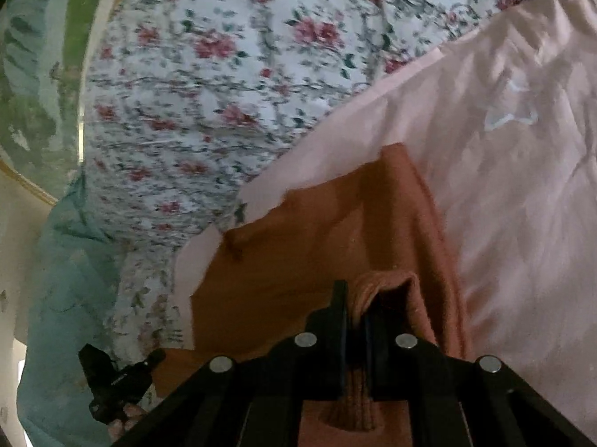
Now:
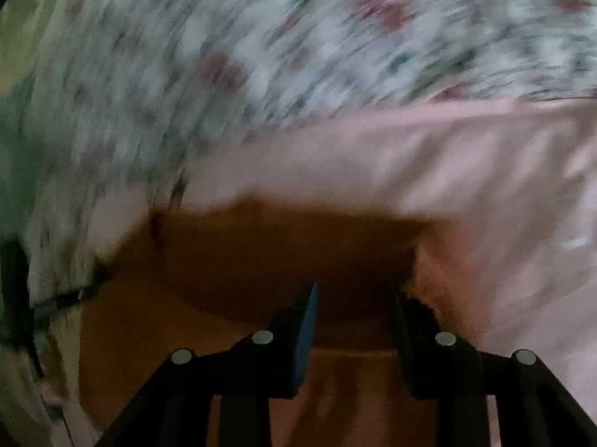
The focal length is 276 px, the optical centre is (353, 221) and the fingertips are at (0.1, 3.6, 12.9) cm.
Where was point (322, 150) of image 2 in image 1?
[327, 140]
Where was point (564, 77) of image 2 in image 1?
[468, 8]
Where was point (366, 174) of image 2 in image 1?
[359, 143]
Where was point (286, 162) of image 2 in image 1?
[308, 158]
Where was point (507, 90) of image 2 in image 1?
[434, 40]
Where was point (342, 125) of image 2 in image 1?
[334, 118]
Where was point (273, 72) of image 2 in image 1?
[273, 101]
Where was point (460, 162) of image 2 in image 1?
[414, 107]
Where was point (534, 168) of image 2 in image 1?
[467, 84]
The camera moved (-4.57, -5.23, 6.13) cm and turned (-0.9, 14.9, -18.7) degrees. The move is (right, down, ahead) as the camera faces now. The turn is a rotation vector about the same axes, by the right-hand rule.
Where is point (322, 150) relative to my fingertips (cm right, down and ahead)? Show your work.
Same point in image 1: (327, 140)
Lens distortion: small
Without the rotation = (327, 140) rotated by (0.9, -14.9, 18.7) degrees = (283, 115)
Shift in x = 283 - 322 = -39 px
Pixels from centre = 283 - 353 = -70 px
Depth = (focal length * move right - pixels from centre * move ahead) / shift = (276 * (-4.57) - (-70) * 6.13) / (-39) = (-1261.32 - (-429.1)) / (-39) = -832.22 / (-39) = 21.3 cm
Right of the camera: about -2.5 cm
Down from the camera: about -5.6 cm
Offset = (right, down, depth) - fingertips = (-2.5, -5.6, 21.3) - (0.1, 3.6, 12.9) = (-2.6, -9.2, 8.4) cm
Between the fingers? no
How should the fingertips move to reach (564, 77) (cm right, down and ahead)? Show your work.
Same point in image 1: (468, 8)
Lens distortion: too large to triangulate
Depth: about 14.4 cm
Right of the camera: about 16.3 cm
Down from the camera: about -11.2 cm
Offset = (right, down, depth) - fingertips = (16.3, -11.2, 14.4) - (0.1, 3.6, 12.9) = (16.2, -14.8, 1.5) cm
Between the fingers? no
